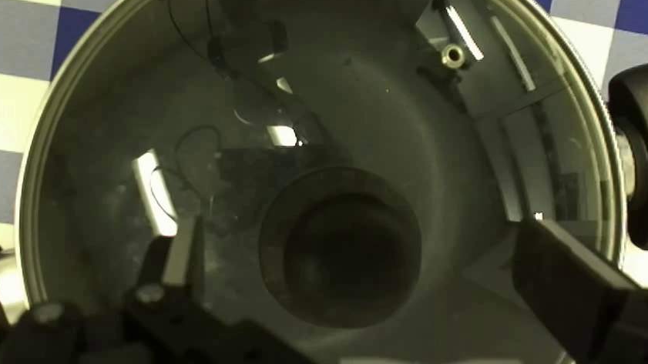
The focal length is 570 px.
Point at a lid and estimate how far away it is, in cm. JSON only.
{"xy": [323, 93], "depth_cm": 31.4}
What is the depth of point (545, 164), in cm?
27.0
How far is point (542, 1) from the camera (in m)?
0.336
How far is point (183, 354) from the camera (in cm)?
9.7
